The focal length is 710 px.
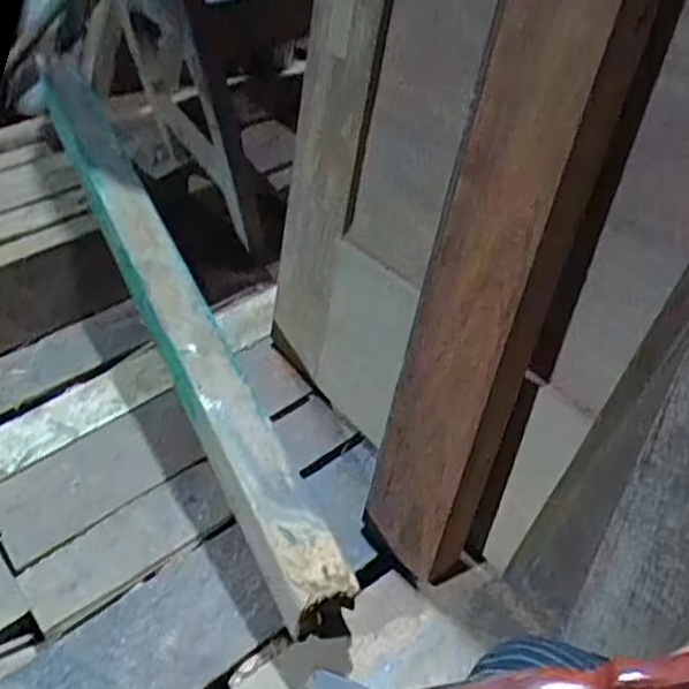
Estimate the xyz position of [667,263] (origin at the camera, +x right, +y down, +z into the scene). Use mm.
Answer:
(242, -61, 532)

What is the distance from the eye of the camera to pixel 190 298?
80.1 cm

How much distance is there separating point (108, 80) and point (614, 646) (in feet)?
4.597

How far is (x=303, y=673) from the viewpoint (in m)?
0.618

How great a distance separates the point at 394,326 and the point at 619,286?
0.848 feet

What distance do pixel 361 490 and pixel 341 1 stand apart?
0.510 m

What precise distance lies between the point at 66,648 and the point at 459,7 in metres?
0.703

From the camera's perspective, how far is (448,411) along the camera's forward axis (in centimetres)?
60.7

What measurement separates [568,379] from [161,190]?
80.9 centimetres

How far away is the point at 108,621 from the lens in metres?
0.681

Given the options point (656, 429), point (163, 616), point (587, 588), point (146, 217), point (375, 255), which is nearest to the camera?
point (656, 429)

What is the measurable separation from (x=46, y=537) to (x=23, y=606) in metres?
0.085

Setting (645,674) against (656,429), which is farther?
(656,429)

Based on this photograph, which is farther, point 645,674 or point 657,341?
point 657,341

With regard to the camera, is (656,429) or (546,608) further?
(546,608)

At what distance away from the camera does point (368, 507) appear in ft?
2.317

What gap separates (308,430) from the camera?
845mm

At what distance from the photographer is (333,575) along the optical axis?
60.0 centimetres

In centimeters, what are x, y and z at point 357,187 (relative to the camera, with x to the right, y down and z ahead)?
(1.5, -17.3, 78.2)

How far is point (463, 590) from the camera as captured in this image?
0.676 m

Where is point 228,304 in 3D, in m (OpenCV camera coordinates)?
(-0.170, -0.058, 1.043)

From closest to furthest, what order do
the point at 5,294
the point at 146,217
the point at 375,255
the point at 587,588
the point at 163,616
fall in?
the point at 587,588 < the point at 163,616 < the point at 375,255 < the point at 146,217 < the point at 5,294

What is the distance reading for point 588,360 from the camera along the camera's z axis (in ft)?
1.884
